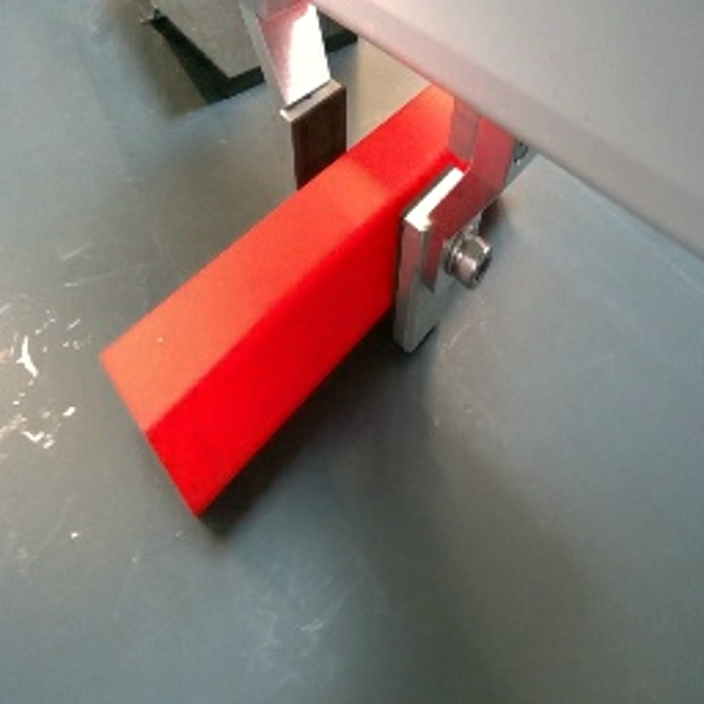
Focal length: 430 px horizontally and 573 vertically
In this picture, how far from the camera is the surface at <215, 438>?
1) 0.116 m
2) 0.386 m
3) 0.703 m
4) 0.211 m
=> 1
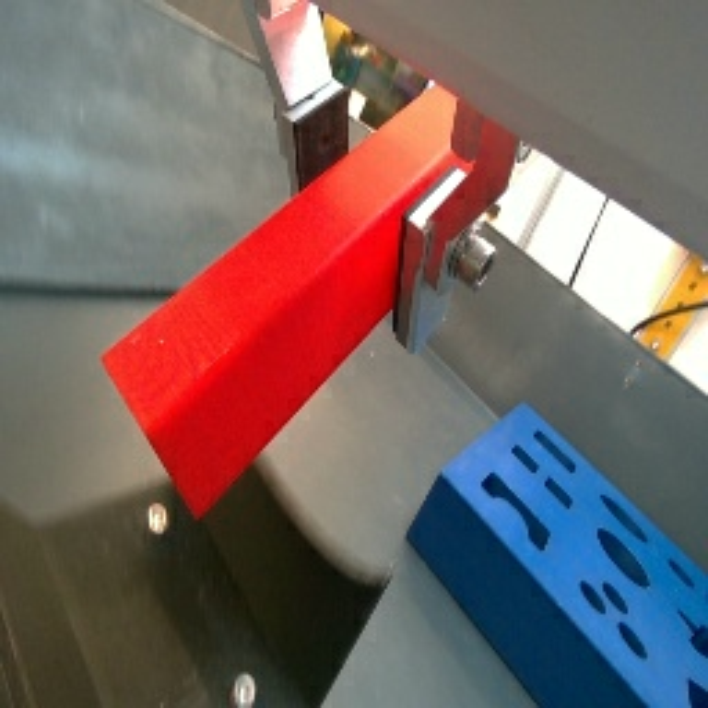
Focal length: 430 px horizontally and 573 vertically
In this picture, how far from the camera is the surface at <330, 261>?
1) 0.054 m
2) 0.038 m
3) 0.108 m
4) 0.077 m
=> 3
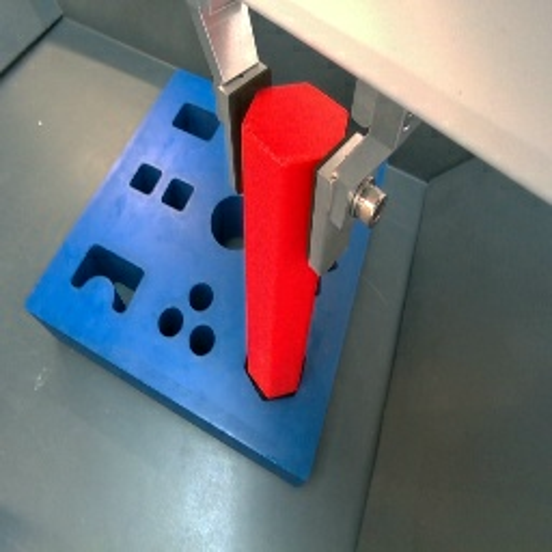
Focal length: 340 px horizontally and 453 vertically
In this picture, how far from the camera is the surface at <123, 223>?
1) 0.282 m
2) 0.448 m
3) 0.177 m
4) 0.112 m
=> 1
